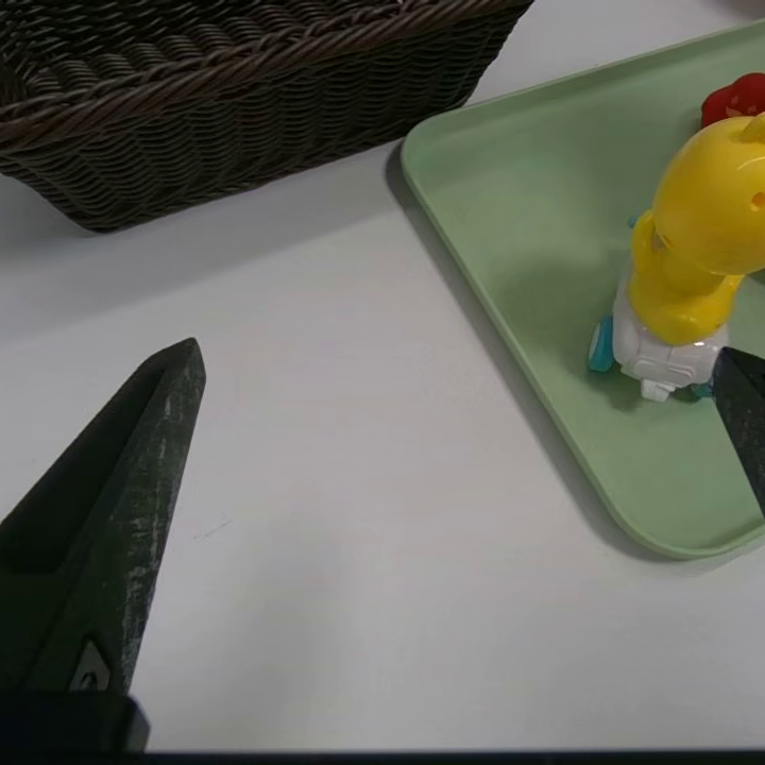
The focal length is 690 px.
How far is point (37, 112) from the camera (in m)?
0.255
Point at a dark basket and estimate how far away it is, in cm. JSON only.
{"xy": [146, 104], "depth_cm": 26.4}
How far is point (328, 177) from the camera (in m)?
0.374
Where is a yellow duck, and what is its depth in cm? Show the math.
Pixel: (717, 230)
Edge pixels: (662, 177), (763, 267)
Apparent size = √((763 − 662)² + (267 − 177)²) = 135 px
Physical size ≈ 4.7 cm
Depth = focal length × physical size ÷ apparent size = 690 × 4.7 ÷ 135 = 24.0 cm
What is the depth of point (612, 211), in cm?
35.9
